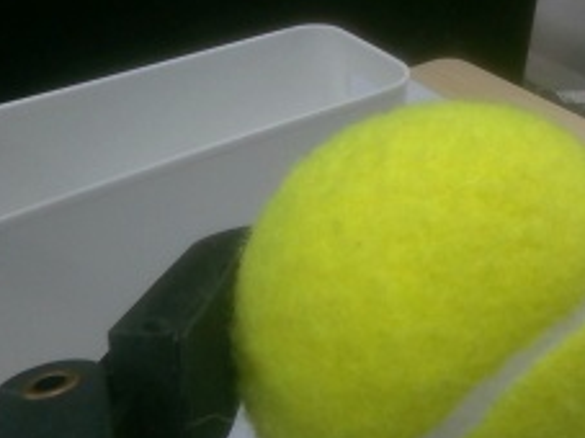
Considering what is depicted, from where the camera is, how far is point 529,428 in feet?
0.197

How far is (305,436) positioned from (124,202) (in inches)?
7.03

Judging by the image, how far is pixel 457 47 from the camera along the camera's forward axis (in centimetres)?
150.3

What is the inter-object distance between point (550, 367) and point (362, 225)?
27 mm

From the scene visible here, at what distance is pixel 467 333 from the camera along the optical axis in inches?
2.38

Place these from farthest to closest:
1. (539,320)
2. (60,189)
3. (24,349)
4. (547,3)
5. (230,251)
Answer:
(547,3) → (60,189) → (24,349) → (230,251) → (539,320)

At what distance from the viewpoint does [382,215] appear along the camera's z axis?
0.222 ft

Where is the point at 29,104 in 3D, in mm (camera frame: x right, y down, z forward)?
(-121, -54, 287)

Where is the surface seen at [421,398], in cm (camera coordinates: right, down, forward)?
(1.5, 2.0, 6.2)

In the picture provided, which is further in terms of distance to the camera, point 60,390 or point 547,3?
point 547,3

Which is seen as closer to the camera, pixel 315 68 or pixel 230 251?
pixel 230 251

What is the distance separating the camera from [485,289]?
61 millimetres

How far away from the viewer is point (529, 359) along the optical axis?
0.060 metres

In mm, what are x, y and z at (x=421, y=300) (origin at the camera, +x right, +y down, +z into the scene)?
(15, 9, 62)

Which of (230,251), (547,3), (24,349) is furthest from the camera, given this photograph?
(547,3)

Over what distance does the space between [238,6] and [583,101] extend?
47.88 inches

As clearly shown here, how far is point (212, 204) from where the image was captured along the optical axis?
0.835 ft

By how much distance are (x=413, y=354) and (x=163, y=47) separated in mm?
1243

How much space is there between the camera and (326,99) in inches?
13.89

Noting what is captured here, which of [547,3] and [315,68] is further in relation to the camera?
[547,3]

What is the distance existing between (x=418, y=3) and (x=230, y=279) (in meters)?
1.507

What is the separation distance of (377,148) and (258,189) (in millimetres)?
189

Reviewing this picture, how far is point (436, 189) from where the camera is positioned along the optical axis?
67mm
